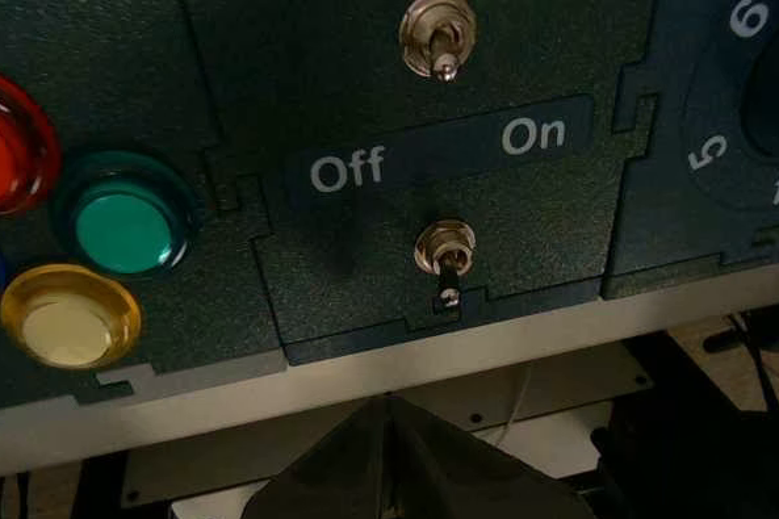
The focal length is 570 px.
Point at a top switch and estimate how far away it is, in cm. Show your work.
Position in the image: (439, 37)
Edge pixels: (400, 41), (476, 41)
Apparent span = 476 - 400 = 76 px
Actual span ~ 1.7 cm
Distance from the camera = focal length * actual span / apparent span = 570 * 1.7 / 76 = 12.8 cm
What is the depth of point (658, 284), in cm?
17.9
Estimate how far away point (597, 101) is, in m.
0.139
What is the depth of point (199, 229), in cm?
13.8
